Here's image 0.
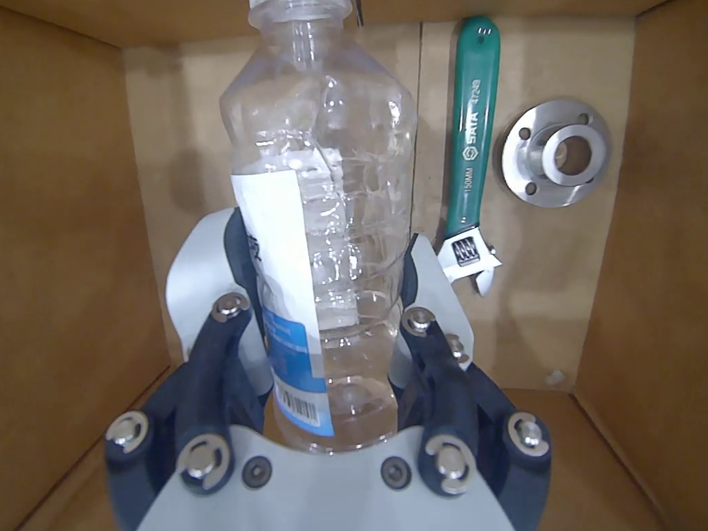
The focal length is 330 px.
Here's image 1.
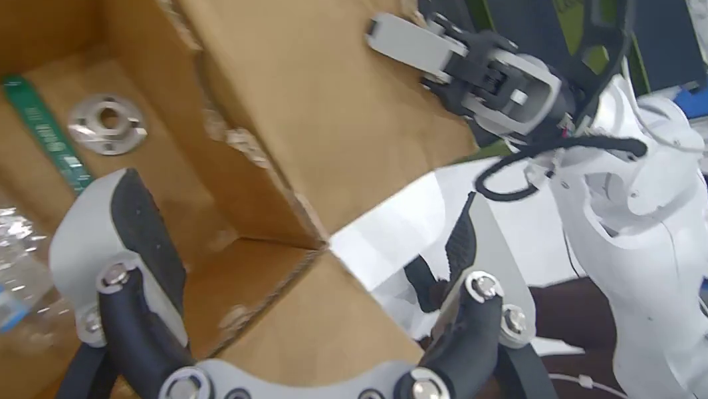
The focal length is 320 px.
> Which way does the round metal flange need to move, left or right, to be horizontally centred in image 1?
right
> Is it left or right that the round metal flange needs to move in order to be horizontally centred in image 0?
left
